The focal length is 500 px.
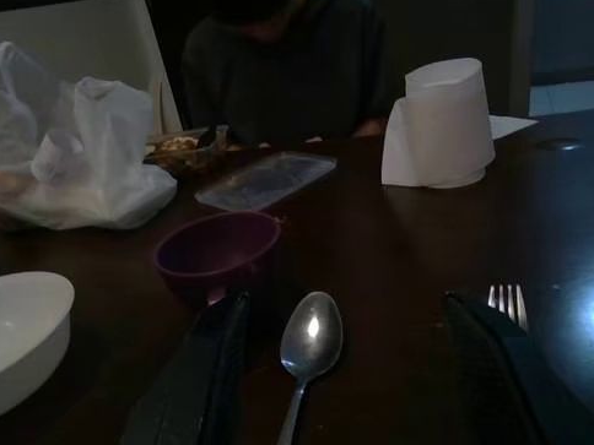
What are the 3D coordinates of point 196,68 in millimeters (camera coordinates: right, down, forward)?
(-203, -311, 1021)

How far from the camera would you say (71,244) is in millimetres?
576

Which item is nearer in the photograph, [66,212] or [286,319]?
[286,319]

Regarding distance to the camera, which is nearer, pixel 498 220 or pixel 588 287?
pixel 588 287

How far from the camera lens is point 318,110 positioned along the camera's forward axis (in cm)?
99.3

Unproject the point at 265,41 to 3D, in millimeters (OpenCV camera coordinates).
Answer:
(-59, -338, 948)

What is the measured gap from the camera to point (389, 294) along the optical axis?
372mm

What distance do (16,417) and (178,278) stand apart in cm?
14.2

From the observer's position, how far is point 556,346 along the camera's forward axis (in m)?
0.295

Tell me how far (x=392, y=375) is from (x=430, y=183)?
28.4 cm

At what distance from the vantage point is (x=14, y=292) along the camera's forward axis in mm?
403

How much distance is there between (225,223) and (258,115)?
2.138 feet

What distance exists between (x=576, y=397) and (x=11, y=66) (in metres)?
0.722

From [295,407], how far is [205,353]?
0.219m

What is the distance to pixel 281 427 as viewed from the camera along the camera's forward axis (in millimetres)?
275

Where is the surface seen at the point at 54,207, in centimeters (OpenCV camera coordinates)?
(-28.6, -1.7, 58.6)

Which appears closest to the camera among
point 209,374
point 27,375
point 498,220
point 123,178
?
point 209,374

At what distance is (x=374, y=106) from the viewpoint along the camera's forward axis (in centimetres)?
102.3

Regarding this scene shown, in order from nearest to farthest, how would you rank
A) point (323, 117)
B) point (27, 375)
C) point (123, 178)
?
point (27, 375) → point (123, 178) → point (323, 117)

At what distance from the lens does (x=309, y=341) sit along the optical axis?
1.016 feet

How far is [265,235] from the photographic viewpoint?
1.262ft

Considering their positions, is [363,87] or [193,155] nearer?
[193,155]
